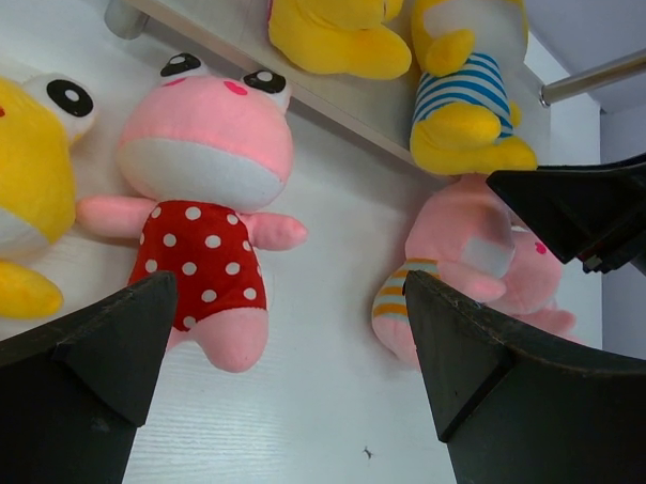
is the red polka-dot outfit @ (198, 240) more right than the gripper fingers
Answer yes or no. no
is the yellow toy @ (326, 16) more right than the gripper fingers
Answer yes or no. yes
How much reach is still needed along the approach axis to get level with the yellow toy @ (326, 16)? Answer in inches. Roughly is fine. Approximately 6 inches.
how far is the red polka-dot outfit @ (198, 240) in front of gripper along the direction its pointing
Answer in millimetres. Approx. 62 millimetres.
